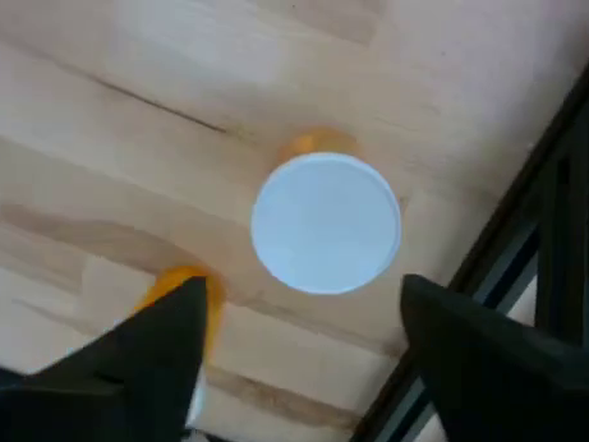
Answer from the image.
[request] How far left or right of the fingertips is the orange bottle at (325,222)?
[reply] right: 0.2 inches
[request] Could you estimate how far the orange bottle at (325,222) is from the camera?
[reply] about 5.0 inches
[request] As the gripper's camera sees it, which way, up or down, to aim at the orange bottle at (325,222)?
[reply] up
